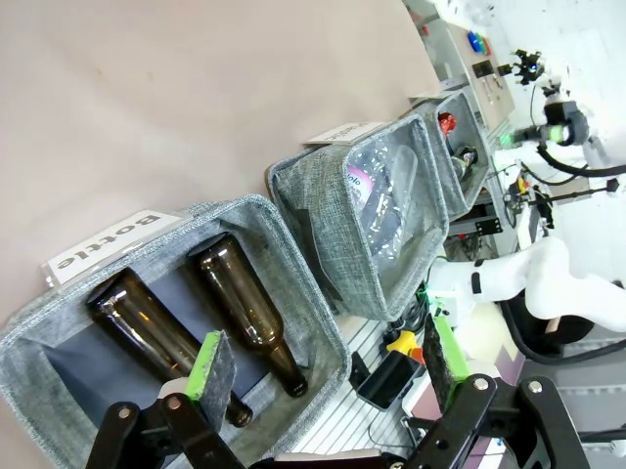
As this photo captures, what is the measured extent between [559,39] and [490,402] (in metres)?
3.28

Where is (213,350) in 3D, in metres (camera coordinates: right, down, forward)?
(-0.035, 0.039, 0.119)

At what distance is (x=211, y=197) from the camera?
0.37 meters

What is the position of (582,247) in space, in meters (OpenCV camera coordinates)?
(2.534, 0.075, 2.659)

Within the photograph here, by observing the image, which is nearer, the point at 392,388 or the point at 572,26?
the point at 392,388

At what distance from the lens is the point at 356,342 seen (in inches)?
28.80

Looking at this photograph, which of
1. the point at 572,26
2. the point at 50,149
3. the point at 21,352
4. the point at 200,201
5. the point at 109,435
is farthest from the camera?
the point at 572,26

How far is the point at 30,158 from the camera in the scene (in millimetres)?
238

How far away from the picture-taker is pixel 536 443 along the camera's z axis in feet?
0.24

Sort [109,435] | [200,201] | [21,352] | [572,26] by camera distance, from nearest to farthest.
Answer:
[109,435] < [21,352] < [200,201] < [572,26]

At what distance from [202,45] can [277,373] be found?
39.8 centimetres

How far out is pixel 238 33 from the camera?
42.1cm

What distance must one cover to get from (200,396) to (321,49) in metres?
0.58

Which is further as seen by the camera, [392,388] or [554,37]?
[554,37]

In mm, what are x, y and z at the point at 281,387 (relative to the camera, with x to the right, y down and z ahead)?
(-36, 169, 382)

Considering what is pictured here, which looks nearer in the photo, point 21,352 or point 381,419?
point 21,352

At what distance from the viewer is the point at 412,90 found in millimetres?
760

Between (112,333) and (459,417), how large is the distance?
0.870 feet

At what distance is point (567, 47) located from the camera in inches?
81.18

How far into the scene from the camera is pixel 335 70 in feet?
1.83

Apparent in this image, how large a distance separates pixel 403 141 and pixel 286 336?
39.0 centimetres

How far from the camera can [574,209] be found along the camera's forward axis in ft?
8.42

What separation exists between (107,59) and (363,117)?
1.414ft
